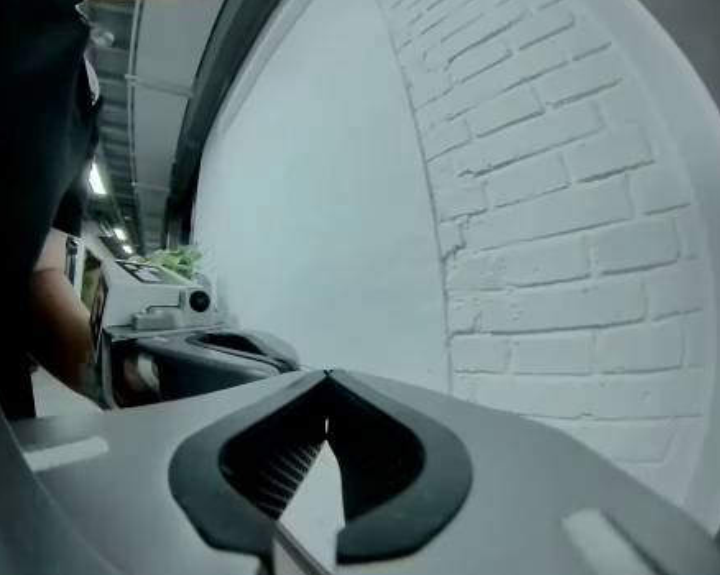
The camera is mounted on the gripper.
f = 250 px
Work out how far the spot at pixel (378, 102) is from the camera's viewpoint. 515 millimetres
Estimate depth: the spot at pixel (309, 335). 722 millimetres
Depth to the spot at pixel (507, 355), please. 358 millimetres
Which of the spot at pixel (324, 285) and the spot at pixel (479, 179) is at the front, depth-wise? the spot at pixel (479, 179)
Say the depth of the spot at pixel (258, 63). 1131 millimetres
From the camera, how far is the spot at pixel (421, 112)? 433 millimetres
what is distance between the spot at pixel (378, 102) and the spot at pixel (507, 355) 608 millimetres
